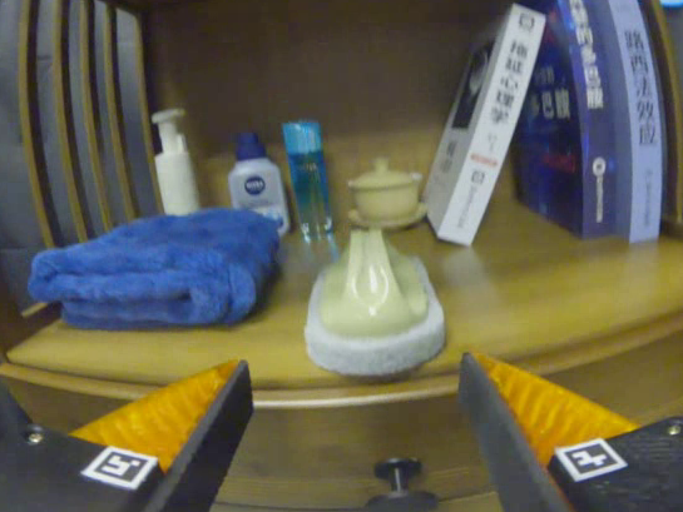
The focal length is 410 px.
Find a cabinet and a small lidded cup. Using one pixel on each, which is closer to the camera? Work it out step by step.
Cabinet: at (350, 445), depth ≈ 17.8 cm
Small lidded cup: at (384, 197), depth ≈ 40.8 cm
Depths: 17.8 < 40.8
Closer to the camera: cabinet
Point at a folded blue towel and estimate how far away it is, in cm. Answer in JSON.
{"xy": [161, 267], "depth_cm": 23.8}
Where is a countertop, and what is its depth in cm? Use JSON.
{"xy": [587, 292], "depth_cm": 23.1}
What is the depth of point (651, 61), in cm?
25.4
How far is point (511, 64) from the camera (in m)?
0.321
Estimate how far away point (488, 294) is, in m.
0.254
